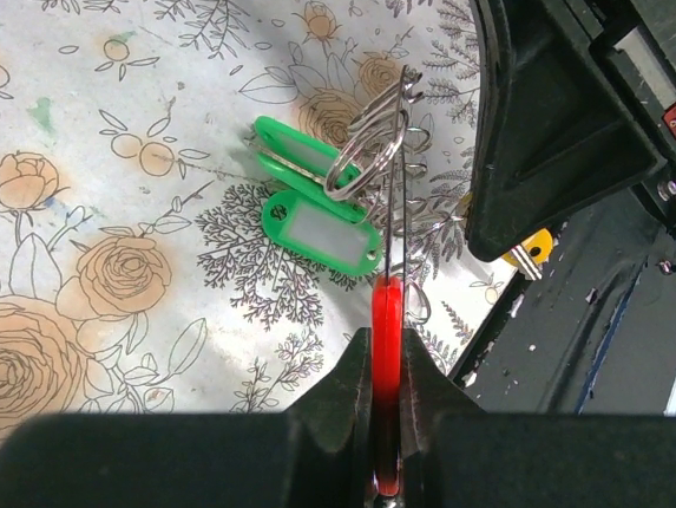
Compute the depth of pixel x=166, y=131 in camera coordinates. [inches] Roughly 7.5 in
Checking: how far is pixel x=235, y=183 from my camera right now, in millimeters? Roughly 196 mm
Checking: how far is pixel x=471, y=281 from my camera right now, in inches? Roughly 9.2 in
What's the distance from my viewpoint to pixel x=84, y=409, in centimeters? Roughly 15.9 cm
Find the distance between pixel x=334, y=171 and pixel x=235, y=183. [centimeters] Roughly 3.9 cm
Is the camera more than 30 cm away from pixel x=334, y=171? No
